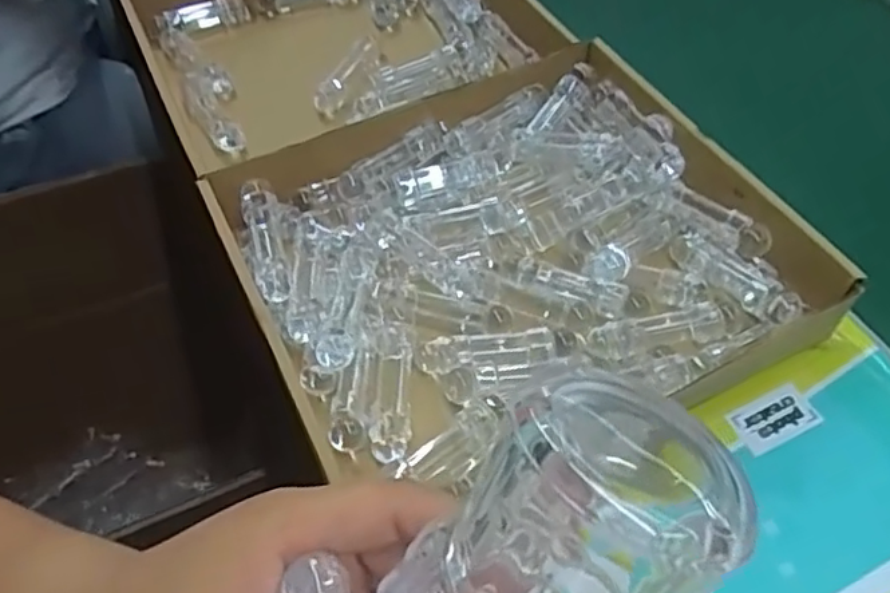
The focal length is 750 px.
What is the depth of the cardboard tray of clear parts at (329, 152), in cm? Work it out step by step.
Opposite edges: (315, 454), (854, 264)
Real span ≈ 36.4 cm
Span in pixels = √((854 - 315)² + (454 - 264)²) = 572 px
Distance = focal length · real span / span in pixels = 750 · 36.4 / 572 = 47.7 cm
